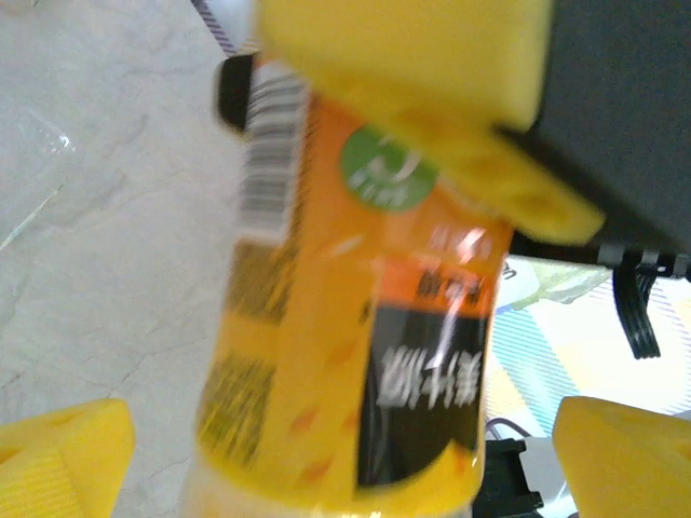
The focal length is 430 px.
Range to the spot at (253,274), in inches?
About 3.1 inches
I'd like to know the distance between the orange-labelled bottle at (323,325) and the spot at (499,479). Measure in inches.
About 15.9 inches
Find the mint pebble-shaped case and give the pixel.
Mint pebble-shaped case not found
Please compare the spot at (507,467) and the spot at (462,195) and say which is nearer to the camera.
The spot at (462,195)
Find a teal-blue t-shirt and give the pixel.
No teal-blue t-shirt in this image
